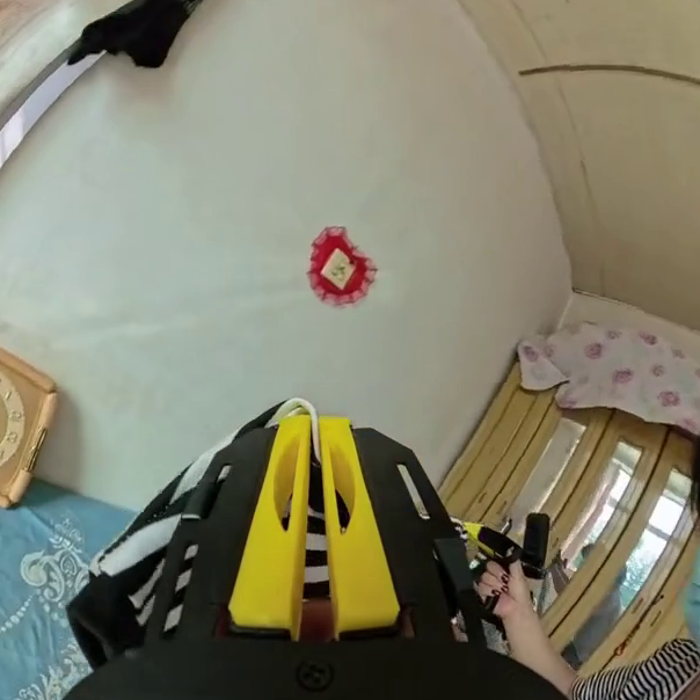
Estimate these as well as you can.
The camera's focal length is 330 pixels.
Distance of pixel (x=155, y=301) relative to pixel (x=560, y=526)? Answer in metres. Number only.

1.88

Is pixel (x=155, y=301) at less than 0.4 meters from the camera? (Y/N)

N

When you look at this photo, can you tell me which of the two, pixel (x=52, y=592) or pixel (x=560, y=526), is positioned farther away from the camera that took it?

pixel (x=560, y=526)

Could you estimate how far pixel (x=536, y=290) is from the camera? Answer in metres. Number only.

1.93

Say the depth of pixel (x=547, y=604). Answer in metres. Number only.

1.08

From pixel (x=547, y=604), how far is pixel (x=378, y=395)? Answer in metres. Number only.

1.33

